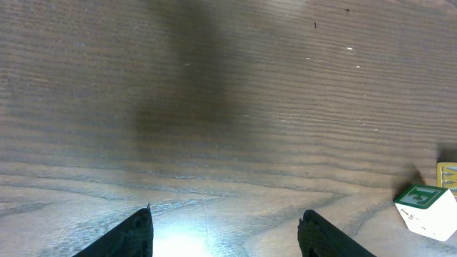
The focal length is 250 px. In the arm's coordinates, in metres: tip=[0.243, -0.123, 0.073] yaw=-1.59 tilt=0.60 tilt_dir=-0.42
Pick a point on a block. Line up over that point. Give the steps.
Block: at (426, 204)
Where the gripper would land: (194, 193)
Error right in the picture ≈ 0.181 m
Error up in the picture ≈ -0.010 m
Picture right, in the arm's axes = (cos(yaw), sin(yaw)) = (cos(-1.59), sin(-1.59)) = (-0.019, -1.000)
Picture up, in the arm's axes = (-sin(yaw), cos(yaw)) = (1.000, -0.019)
Move = error right × picture right + error up × picture up = 0.181 × (-0.019, -1.000) + (-0.010) × (1.000, -0.019) = (-0.013, -0.181) m
New position = tip + move = (0.243, -0.123) + (-0.013, -0.181) = (0.230, -0.304) m
Distance to move = √((-0.013)² + (-0.181)²) = 0.181 m
Lined up already (within 0.02 m)? 0.181 ≥ 0.02, so no
